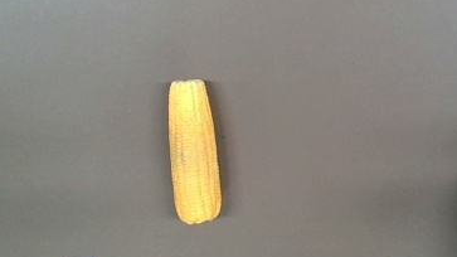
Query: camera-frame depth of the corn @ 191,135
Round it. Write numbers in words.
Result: fifty centimetres
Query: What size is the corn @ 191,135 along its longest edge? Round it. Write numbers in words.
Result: fifteen centimetres
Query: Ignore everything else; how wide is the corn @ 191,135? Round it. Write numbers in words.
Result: five centimetres
